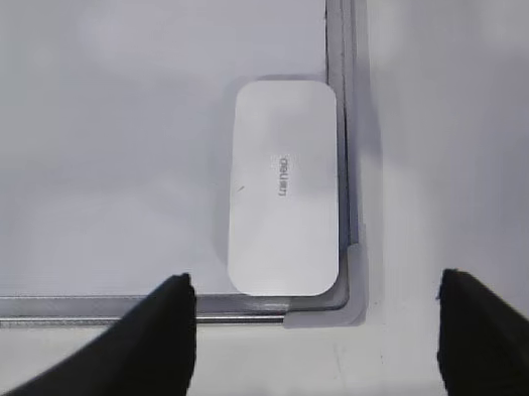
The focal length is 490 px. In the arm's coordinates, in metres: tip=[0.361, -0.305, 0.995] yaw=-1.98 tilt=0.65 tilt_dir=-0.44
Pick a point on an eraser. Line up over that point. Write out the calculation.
Eraser: at (285, 186)
Spot straight below the gripper: (303, 310)
Offset right in the image ≈ -0.011 m
Offset up in the image ≈ 0.070 m
Image right, in the arm's axes = (cos(yaw), sin(yaw)) = (cos(-1.98), sin(-1.98)) = (-0.398, -0.917)
Image up, in the arm's axes = (-sin(yaw), cos(yaw)) = (0.917, -0.398)
Move = offset right × image right + offset up × image up = -0.011 × (-0.398, -0.917) + 0.070 × (0.917, -0.398) = (0.069, -0.018) m
New position = tip + move = (0.361, -0.305) + (0.069, -0.018) = (0.430, -0.323) m
Length of the move = √(0.069² + (-0.018)²) = 0.071 m
Lined up already (within 0.02 m)? 0.071 ≥ 0.02, so no
